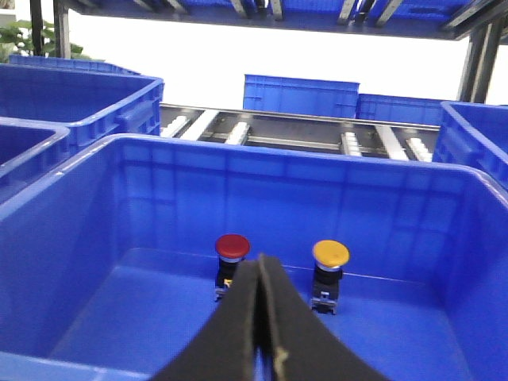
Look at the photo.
Would a 6 cm slot accommodate the red button at (233, 246) widthwise? (yes/no)
Yes.
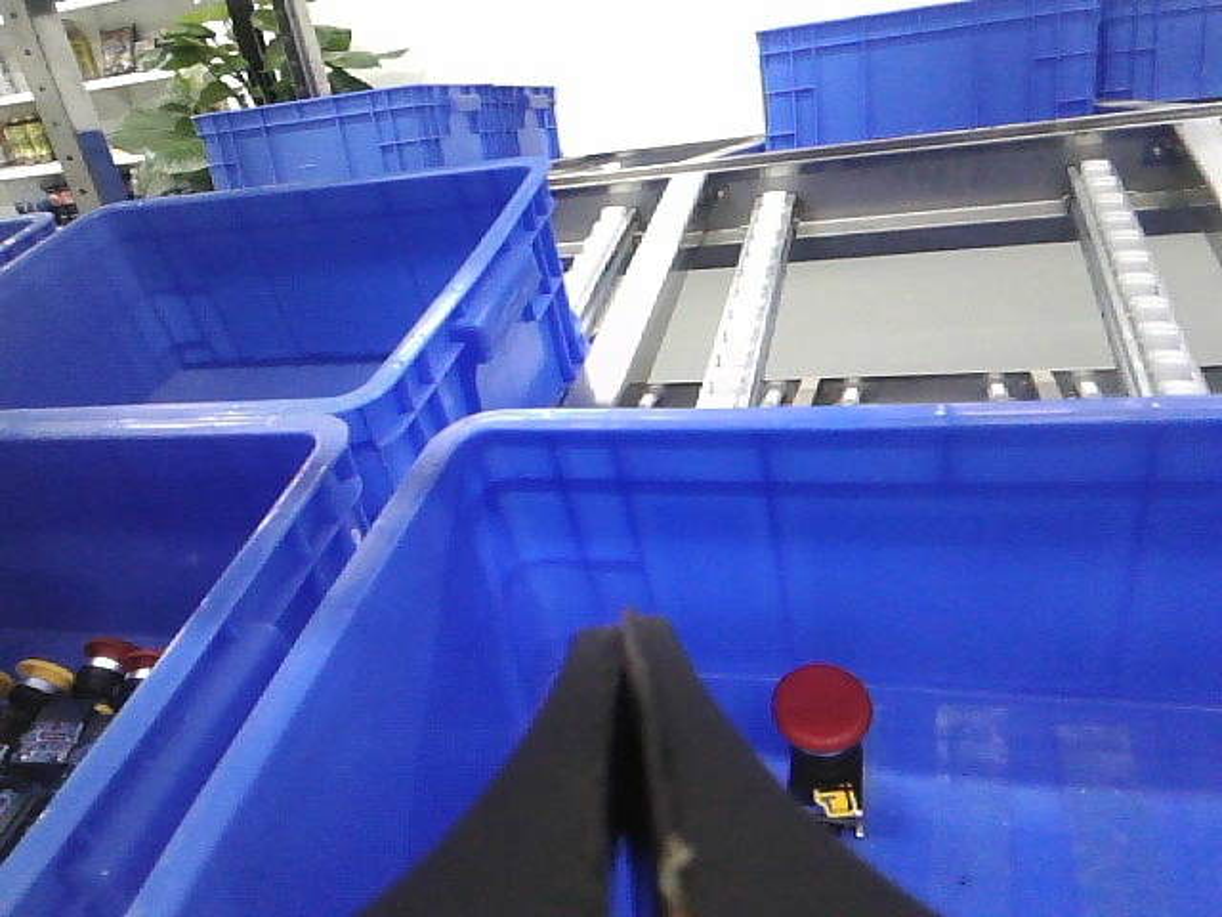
Would a 1 cm slot accommodate the red cap at (821, 702) widthwise? (yes/no)
No.
